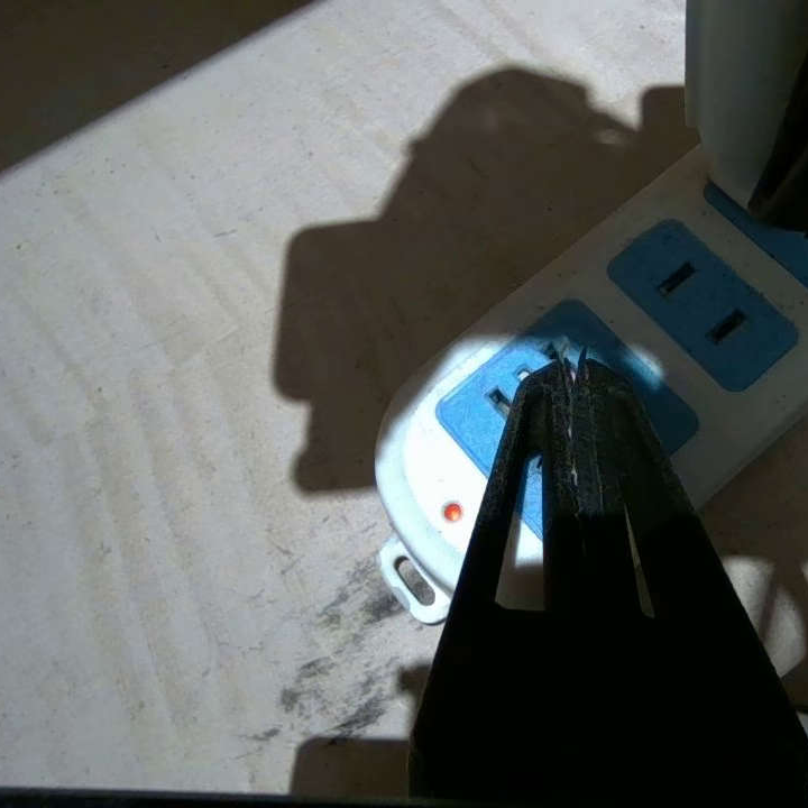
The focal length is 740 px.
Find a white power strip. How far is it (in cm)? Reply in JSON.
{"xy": [749, 368], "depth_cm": 14.6}
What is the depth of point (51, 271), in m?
0.198
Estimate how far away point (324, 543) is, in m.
0.168
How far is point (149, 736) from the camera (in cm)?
15.7
